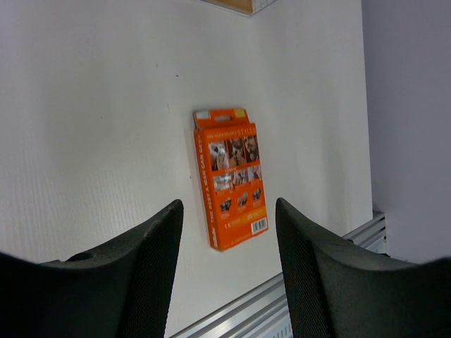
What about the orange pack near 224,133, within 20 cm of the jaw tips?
no
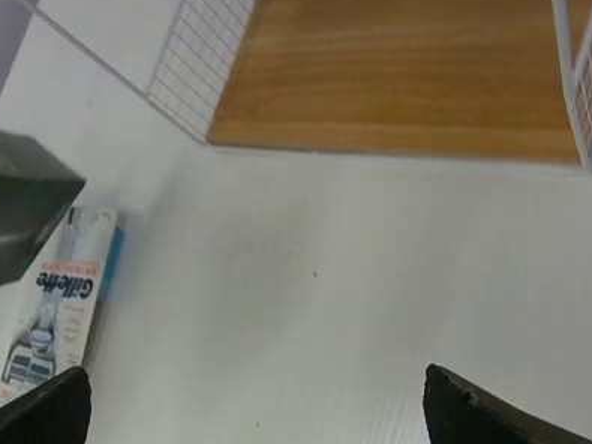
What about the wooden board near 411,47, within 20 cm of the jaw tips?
no
